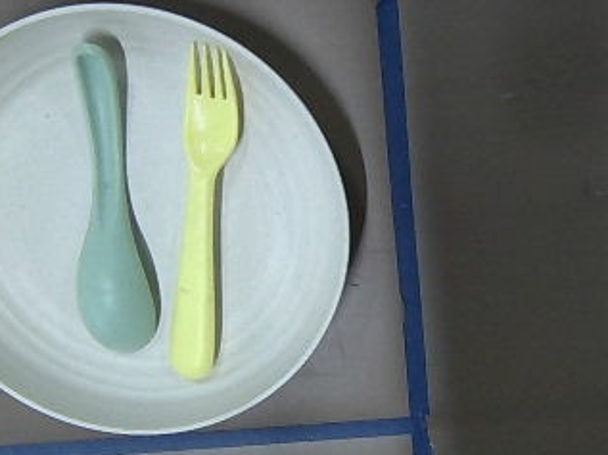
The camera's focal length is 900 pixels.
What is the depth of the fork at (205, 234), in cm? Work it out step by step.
Physical span ≈ 15.9 cm
Opposite edges: (197, 379), (217, 49)
Span in the image = √((217 - 197)² + (379 - 49)²) = 331 px
Distance from the camera = focal length · physical span / span in the image = 900 · 15.9 / 331 = 43.2 cm
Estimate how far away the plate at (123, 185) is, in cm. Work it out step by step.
Physical span ≈ 20.5 cm
Opposite edges: (123, 6), (123, 432)
Span in the image = 432 - 6 = 426 px
Distance from the camera = focal length · physical span / span in the image = 900 · 20.5 / 426 = 43.3 cm
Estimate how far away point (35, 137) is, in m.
0.412
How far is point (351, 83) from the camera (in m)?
0.410
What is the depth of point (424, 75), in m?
0.409
